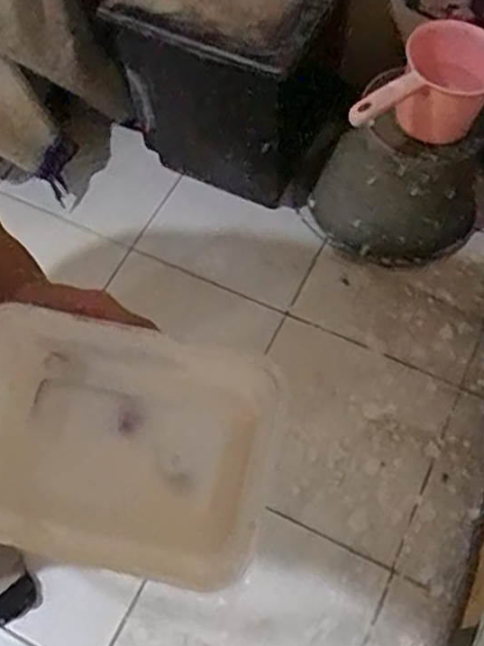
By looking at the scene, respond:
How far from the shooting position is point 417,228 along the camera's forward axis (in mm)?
1082

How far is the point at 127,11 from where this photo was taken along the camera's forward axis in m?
0.929

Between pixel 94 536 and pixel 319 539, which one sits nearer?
pixel 94 536

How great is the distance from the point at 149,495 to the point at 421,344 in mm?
784

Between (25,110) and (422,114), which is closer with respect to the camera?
(422,114)

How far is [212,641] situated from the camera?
3.018 feet

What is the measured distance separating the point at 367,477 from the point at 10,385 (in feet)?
2.328

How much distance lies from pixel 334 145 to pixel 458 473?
0.526 m

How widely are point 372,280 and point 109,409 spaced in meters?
0.795

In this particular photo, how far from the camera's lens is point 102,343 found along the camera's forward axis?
378mm

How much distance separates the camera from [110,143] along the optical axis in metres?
1.203

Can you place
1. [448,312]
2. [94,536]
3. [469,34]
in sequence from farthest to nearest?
[448,312]
[469,34]
[94,536]

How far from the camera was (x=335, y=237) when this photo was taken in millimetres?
1157

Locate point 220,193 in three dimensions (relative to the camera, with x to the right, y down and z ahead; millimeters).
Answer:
(-38, -227, 1208)

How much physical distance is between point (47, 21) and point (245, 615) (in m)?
0.925

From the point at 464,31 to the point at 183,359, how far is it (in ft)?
2.508

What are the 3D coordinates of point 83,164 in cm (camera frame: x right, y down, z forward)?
(-27.2, -27.2, 118.5)

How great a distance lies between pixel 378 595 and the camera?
36.88 inches

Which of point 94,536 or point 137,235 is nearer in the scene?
point 94,536

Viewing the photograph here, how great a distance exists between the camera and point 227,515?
363 millimetres

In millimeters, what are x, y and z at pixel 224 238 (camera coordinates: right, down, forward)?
(-30, -147, 1198)

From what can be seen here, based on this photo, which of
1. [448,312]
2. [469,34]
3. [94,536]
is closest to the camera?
[94,536]

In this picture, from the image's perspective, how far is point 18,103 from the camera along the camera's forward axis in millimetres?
1104
